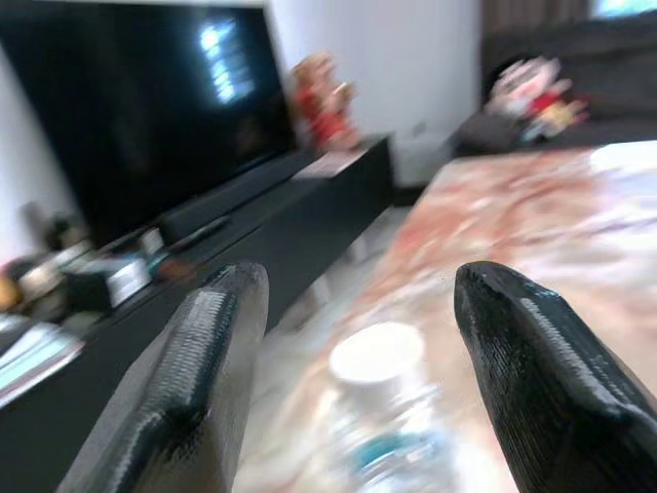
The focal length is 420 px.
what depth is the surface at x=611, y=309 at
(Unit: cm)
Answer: about 34.9 cm
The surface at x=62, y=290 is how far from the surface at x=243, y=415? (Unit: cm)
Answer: about 102.4 cm
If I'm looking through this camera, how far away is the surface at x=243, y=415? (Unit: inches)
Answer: about 2.9 in
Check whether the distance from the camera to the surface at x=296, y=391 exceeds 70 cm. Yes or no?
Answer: no
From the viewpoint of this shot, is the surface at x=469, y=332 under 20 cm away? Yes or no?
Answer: yes
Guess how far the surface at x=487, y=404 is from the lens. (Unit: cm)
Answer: about 8.9 cm
